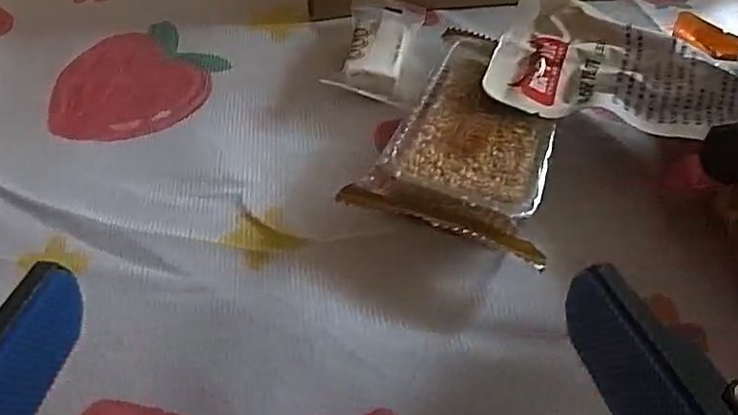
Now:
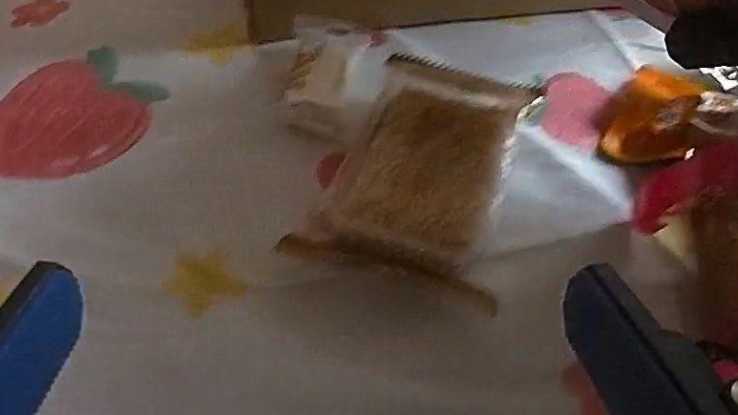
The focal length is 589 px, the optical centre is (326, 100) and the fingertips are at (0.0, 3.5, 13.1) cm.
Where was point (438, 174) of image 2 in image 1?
[491, 139]
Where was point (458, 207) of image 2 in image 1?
[510, 169]
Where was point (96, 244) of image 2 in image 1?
[157, 201]
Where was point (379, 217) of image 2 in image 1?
[434, 175]
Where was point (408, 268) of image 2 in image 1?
[460, 223]
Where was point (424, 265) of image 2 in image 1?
[476, 220]
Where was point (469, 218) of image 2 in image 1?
[520, 179]
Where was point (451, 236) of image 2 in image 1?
[502, 194]
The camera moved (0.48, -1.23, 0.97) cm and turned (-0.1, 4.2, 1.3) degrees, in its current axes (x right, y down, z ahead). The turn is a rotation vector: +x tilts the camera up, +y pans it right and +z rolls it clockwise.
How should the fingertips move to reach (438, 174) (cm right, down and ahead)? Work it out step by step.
In image 1: (491, 139)
Lens distortion: small
Corrected for the turn = (491, 139) rotated by (0.1, -4.2, -1.3) degrees = (446, 134)
Shift in y = 134 - 174 = -40 px
Pixels from centre = 134 - 100 = 34 px
Depth = (focal length × move down - pixels from centre × move ahead) / shift = (589 × (-1.23) - 34 × 0.97) / (-40) = (-724.47 - 32.98) / (-40) = -757.45 / (-40) = 18.9 cm
Right of the camera = (x - centre x) × depth / focal length = (438 - 326) × 18.9 / 589 = 3.6 cm
Down from the camera = (y - centre y) × depth / focal length = (174 - 100) × 18.9 / 589 = 2.4 cm
Offset = (right, down, depth) - fingertips = (3.6, 2.4, 18.9) - (0.0, 3.5, 13.1) = (3.6, -1.1, 5.8) cm
If I closed now, would that point be between the fingertips? no
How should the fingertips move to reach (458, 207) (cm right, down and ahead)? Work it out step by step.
In image 1: (510, 169)
Lens distortion: small
Corrected for the turn = (510, 169) rotated by (0.1, -4.2, -1.3) degrees = (465, 163)
Shift in y = 163 - 207 = -44 px
Pixels from centre = 163 - 100 = 63 px
Depth = (focal length × move down - pixels from centre × move ahead) / shift = (589 × (-1.23) - 63 × 0.97) / (-44) = (-724.47 - 61.11) / (-44) = -785.58 / (-44) = 17.9 cm
Right of the camera = (x - centre x) × depth / focal length = (458 - 326) × 17.9 / 589 = 4.0 cm
Down from the camera = (y - centre y) × depth / focal length = (207 - 100) × 17.9 / 589 = 3.3 cm
Offset = (right, down, depth) - fingertips = (4.0, 3.3, 17.9) - (0.0, 3.5, 13.1) = (4.0, -0.2, 4.8) cm
If I closed now, would that point be between the fingertips? no
